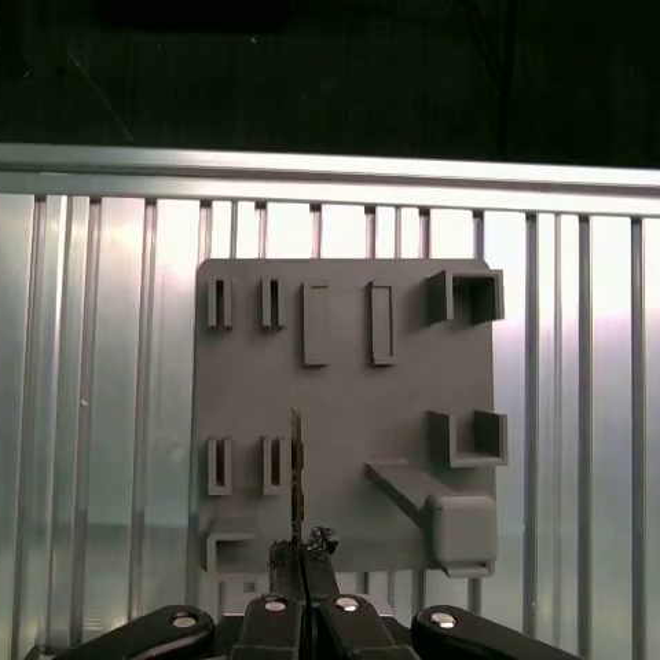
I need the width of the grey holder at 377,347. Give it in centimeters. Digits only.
20.4

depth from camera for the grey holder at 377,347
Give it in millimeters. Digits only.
372

